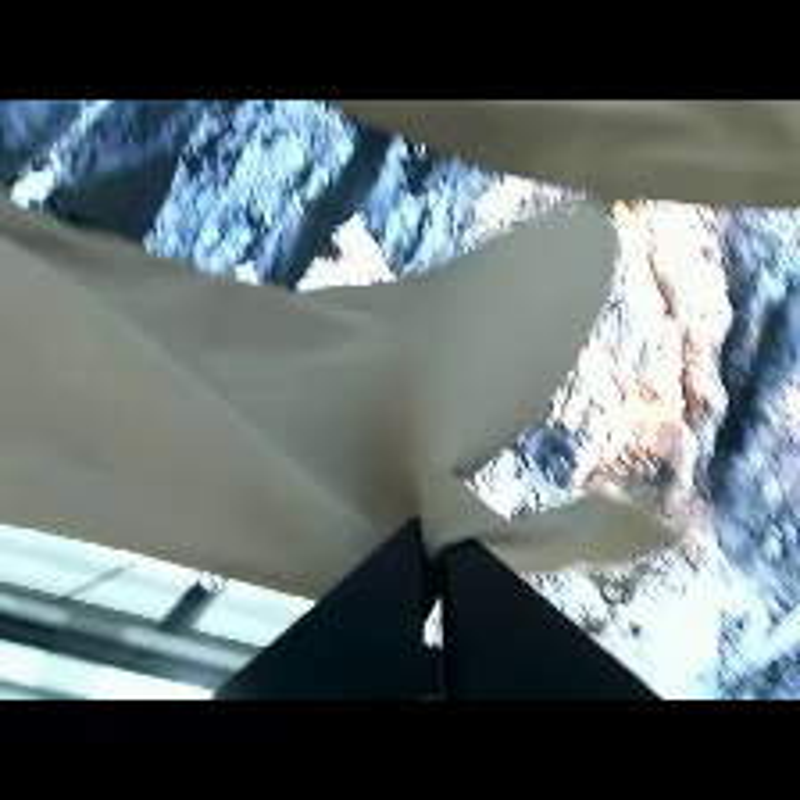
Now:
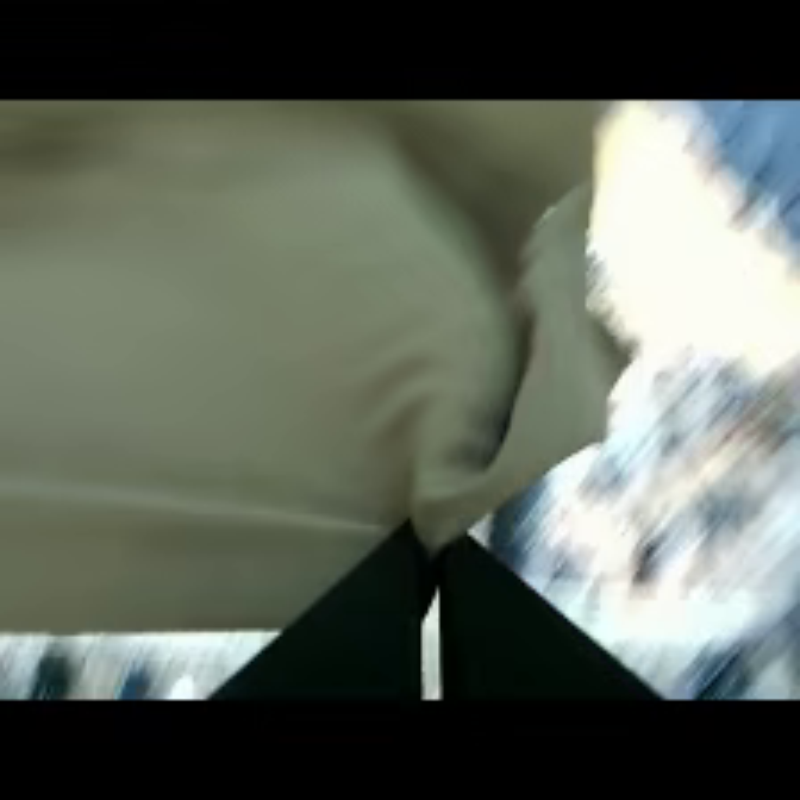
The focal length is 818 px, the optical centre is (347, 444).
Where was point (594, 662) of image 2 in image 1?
on the gripper
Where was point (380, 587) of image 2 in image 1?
on the gripper
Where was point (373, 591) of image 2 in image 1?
on the gripper
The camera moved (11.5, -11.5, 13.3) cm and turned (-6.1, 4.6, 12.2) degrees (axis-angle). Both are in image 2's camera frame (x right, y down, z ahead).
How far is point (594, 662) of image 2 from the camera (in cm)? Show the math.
Match in image 1: it moves with the camera, so can't triangulate
Depth ≈ 10.7 cm
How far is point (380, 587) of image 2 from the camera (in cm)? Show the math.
Match in image 1: it moves with the camera, so can't triangulate
Depth ≈ 12.9 cm
